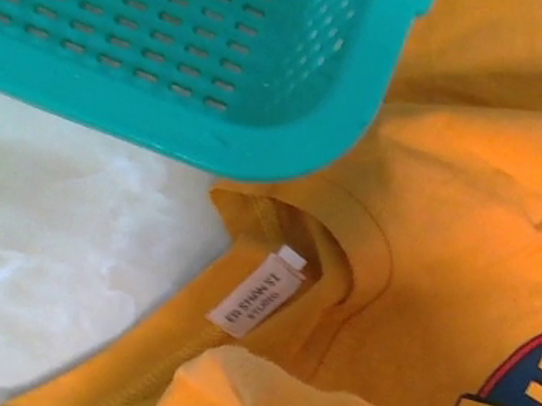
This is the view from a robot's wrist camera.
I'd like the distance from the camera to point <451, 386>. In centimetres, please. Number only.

24.2

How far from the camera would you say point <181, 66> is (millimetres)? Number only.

263

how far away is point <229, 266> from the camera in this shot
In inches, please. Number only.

9.4

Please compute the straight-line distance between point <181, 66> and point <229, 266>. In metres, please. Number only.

0.088

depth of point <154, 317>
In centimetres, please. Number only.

23.8

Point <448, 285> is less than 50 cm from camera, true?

Yes

